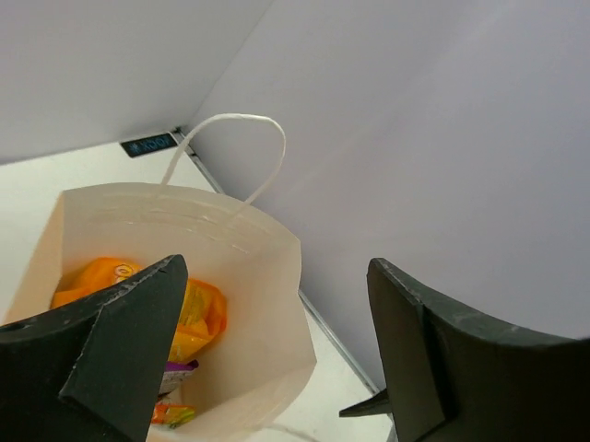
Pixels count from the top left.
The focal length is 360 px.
- the tan paper bag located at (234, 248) fingertip range: 21.7 centimetres.
